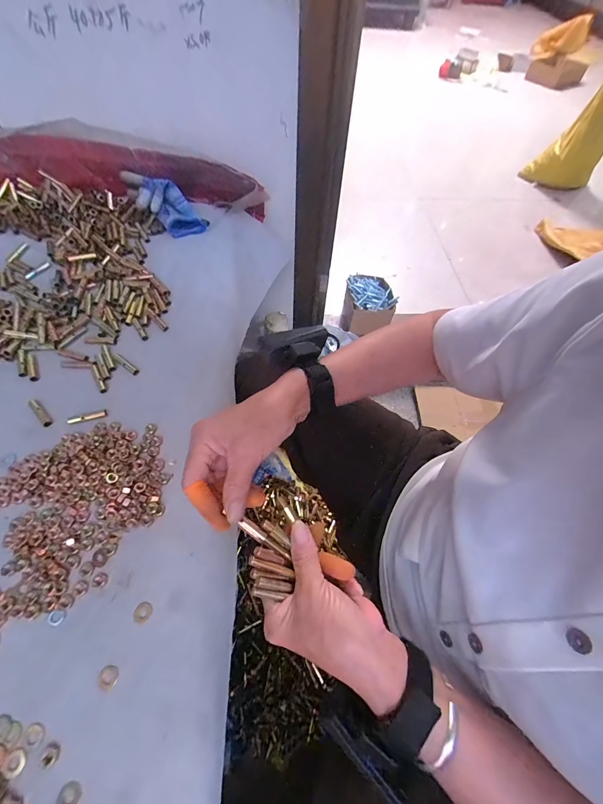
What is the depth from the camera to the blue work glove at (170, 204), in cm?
61.0
